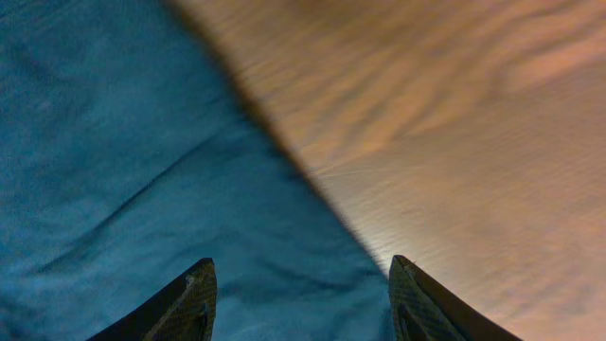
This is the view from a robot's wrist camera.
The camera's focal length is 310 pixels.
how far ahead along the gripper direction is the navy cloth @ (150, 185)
About 13.5 cm, forward only.
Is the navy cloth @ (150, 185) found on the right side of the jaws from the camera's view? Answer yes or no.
No
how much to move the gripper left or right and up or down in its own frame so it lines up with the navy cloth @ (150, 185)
Move the gripper 11.6 cm left and 3.7 cm down.
